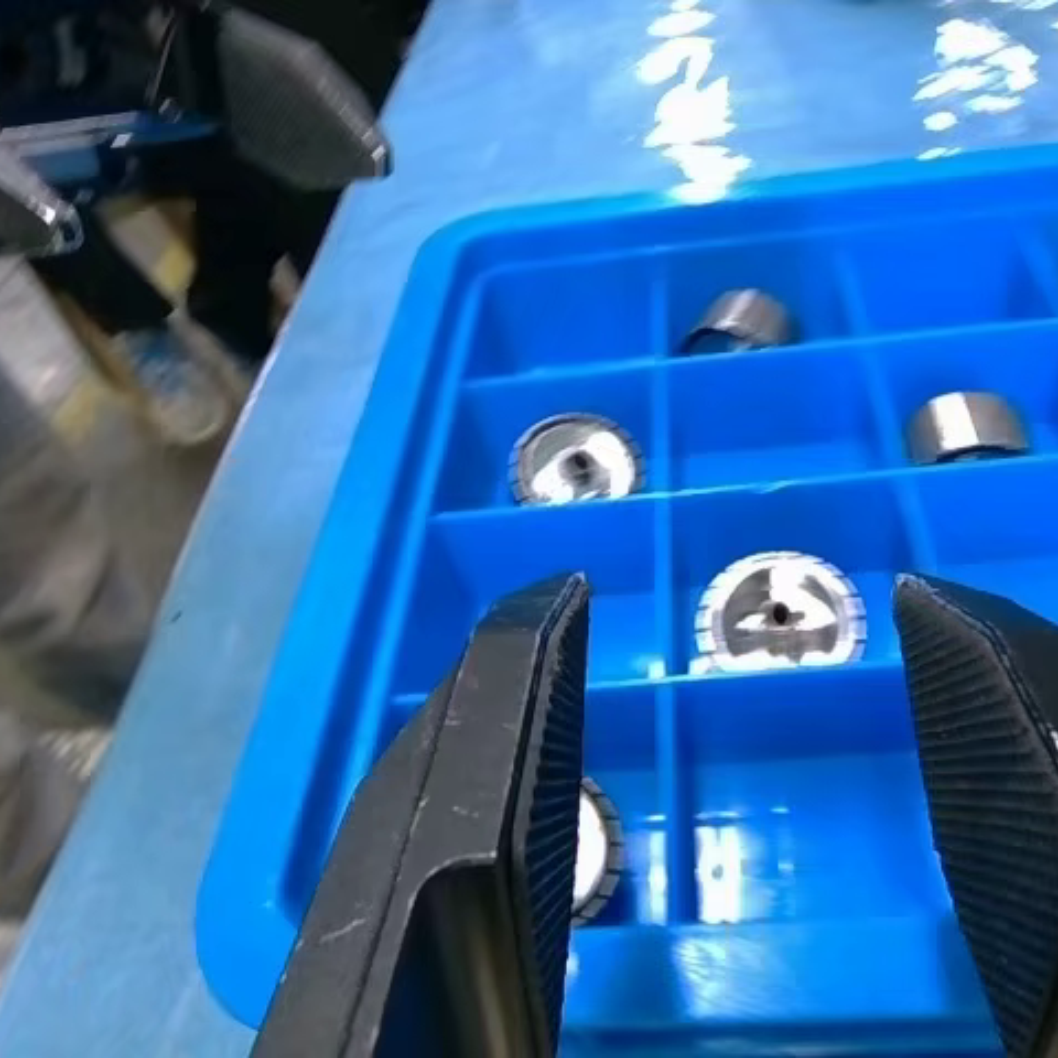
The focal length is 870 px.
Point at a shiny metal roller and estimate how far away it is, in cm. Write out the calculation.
Position in the image: (955, 428)
Edge pixels: (907, 432), (1019, 420)
Span in pixels = sqrt((1019 - 907)^2 + (432 - 420)^2) = 113 px
True span: about 2.5 cm
Distance from the camera = focal length * true span / span in pixels = 870 * 2.5 / 113 = 19.2 cm
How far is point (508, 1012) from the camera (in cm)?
6.6
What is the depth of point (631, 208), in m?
0.232
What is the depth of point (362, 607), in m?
0.156
